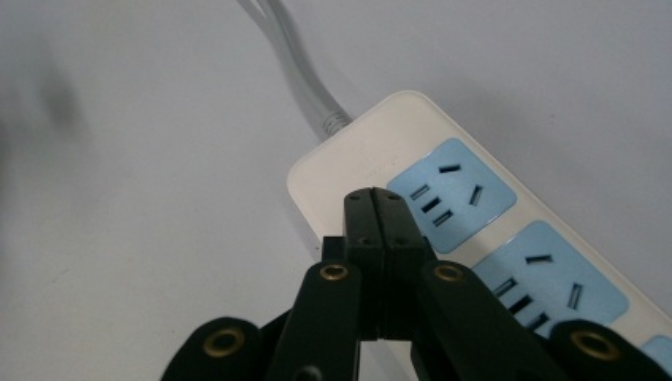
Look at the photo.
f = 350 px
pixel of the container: no container visible
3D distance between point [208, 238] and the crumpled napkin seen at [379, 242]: crumpled napkin not found
line length point [435, 83] to the pivots seen at [333, 275]: 14.1 centimetres
the power strip seen at [373, 169] z-depth: 13.6 centimetres
